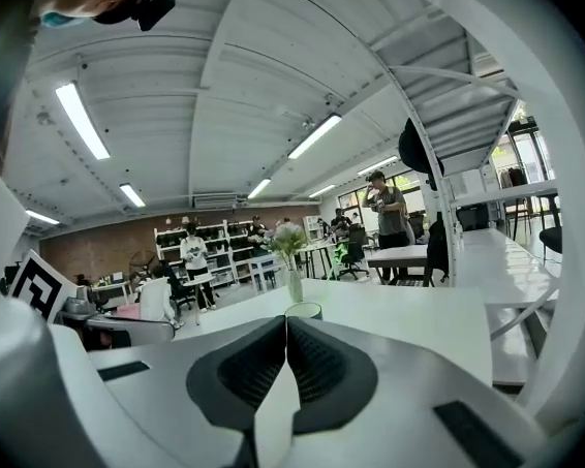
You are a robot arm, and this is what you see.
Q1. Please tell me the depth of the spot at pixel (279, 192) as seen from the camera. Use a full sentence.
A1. The spot at pixel (279, 192) is at a depth of 557.9 cm.

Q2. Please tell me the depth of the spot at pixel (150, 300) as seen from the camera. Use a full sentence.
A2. The spot at pixel (150, 300) is at a depth of 103.6 cm.

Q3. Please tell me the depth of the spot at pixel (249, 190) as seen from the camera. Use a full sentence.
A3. The spot at pixel (249, 190) is at a depth of 551.6 cm.

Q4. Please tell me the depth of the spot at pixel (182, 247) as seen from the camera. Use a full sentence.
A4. The spot at pixel (182, 247) is at a depth of 269.6 cm.

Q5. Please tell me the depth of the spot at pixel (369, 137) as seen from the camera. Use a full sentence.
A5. The spot at pixel (369, 137) is at a depth of 356.2 cm.

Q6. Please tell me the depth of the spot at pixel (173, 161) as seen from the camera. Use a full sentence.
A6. The spot at pixel (173, 161) is at a depth of 269.7 cm.

